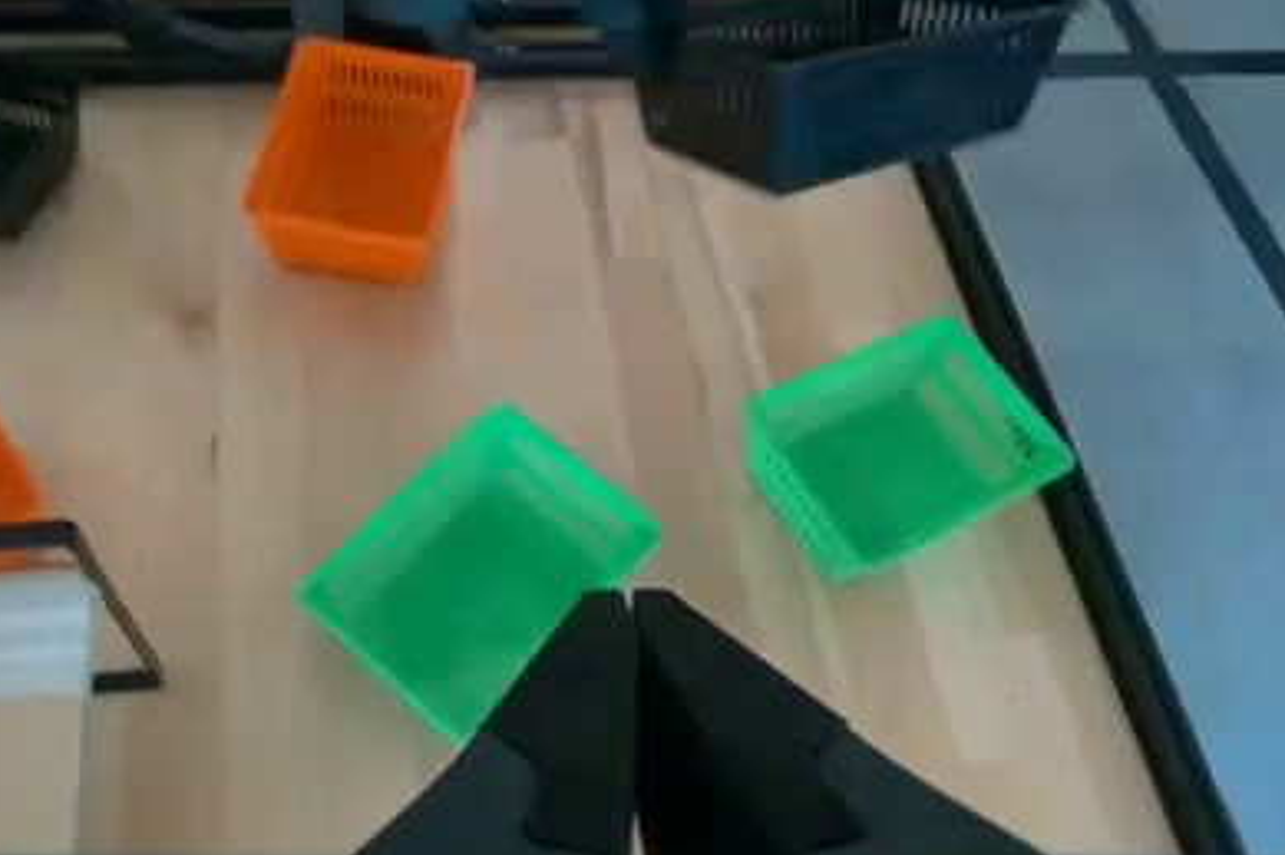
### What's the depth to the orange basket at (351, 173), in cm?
I'd say 70.9 cm.

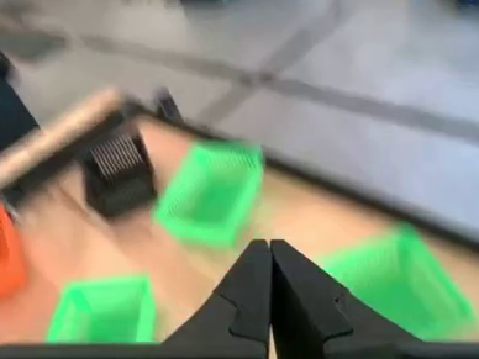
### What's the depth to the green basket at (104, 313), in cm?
I'd say 50.7 cm.

